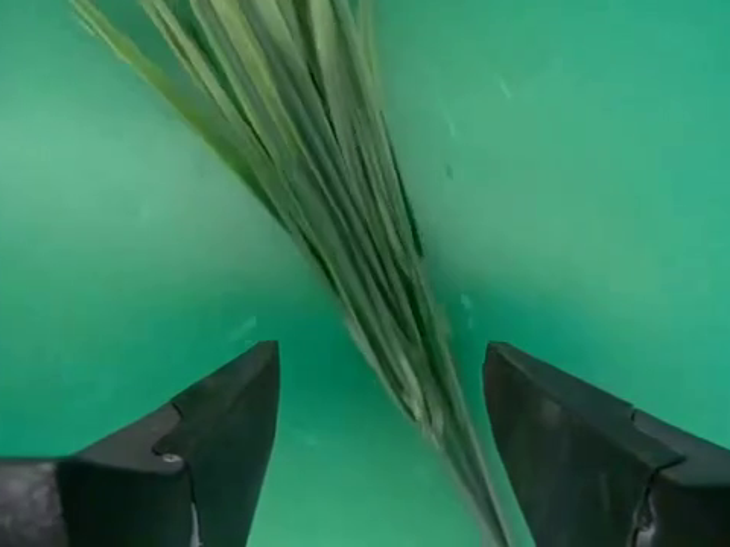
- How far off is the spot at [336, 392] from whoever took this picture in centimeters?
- The depth is 12 centimeters.
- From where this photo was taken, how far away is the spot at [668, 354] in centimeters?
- About 13 centimeters.
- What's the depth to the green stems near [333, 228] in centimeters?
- Roughly 12 centimeters from the viewpoint.
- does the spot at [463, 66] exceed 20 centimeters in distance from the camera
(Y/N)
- N
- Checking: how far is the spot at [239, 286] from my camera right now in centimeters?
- Estimated at 12 centimeters.
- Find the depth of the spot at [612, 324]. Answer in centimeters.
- Approximately 13 centimeters.
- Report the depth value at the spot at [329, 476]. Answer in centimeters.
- The depth is 12 centimeters.
